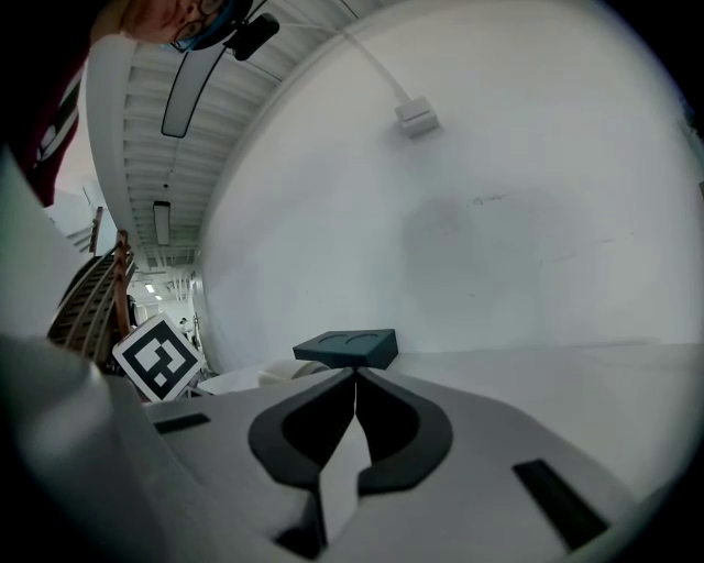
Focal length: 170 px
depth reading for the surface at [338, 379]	8.6 cm
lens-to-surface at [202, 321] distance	234.5 cm
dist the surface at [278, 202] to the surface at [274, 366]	69.7 cm
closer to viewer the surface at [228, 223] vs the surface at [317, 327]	the surface at [317, 327]
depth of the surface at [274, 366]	19.3 cm
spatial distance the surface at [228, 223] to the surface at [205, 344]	306.4 cm
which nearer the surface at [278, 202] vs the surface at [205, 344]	the surface at [278, 202]
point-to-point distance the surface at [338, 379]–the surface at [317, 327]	51.8 cm
